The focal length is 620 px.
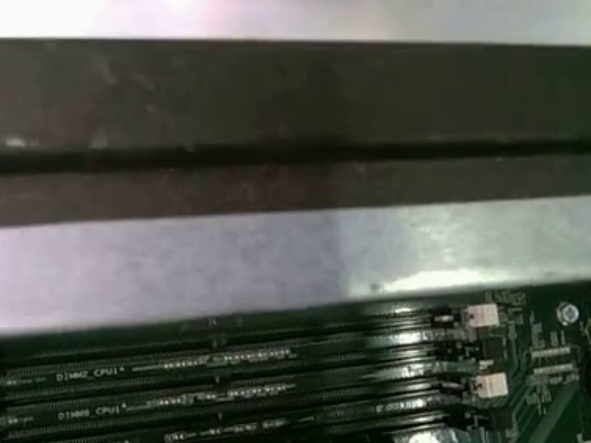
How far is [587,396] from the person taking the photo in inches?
8.04

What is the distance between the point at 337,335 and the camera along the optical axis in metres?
0.19

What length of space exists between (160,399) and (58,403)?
2.7 centimetres

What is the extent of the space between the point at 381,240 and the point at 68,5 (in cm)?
21.0

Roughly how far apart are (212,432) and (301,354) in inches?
1.33

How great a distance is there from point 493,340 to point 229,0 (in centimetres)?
15.1

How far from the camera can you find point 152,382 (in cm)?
17.9

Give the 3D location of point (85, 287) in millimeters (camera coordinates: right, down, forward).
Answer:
(-13, 4, 39)

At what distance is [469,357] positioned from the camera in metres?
0.19

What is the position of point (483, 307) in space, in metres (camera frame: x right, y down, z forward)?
(0.057, 0.026, 0.184)

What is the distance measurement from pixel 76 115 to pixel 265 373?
154mm

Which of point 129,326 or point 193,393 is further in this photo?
point 193,393

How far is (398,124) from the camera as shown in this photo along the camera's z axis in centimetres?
4.3

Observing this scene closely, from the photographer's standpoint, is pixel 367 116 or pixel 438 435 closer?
pixel 367 116

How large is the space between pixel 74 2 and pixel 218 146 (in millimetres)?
206

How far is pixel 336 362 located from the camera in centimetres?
18.9

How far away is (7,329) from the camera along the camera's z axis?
3.8cm

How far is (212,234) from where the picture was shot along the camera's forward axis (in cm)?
4.1

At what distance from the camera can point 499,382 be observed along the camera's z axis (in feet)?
0.59

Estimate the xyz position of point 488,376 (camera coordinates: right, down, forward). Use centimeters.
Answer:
(5.7, 4.6, 18.0)
